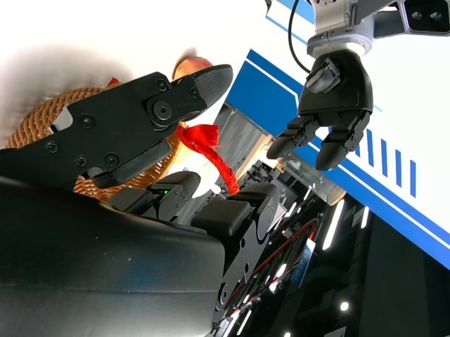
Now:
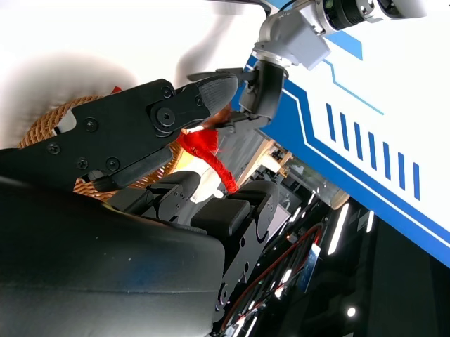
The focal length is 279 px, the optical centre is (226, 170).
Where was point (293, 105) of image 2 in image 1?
[292, 100]
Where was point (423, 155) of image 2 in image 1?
[422, 154]
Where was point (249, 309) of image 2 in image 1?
[244, 303]
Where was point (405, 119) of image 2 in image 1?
[403, 116]
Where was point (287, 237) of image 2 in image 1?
[283, 232]
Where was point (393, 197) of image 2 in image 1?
[389, 194]
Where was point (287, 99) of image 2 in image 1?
[285, 93]
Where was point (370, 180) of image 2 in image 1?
[367, 176]
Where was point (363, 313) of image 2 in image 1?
[356, 307]
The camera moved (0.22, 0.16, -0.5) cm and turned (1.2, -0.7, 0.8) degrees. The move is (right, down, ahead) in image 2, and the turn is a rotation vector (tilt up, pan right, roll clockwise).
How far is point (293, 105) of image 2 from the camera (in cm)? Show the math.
Same point in image 1: (292, 100)
Lens distortion: small
Corrected for the turn = (292, 100) rotated by (-1.2, 0.7, -0.8) degrees = (294, 105)
Shift in x = 294 - 293 = 1 px, too small to triangulate
Depth ~ 102.2 cm
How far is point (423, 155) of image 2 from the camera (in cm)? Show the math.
Same point in image 1: (422, 154)
Lens distortion: small
Corrected for the turn = (422, 154) rotated by (-1.2, 0.7, -0.8) degrees = (427, 157)
Shift in x = 427 - 423 = 4 px, too small to triangulate
Depth ~ 82.8 cm
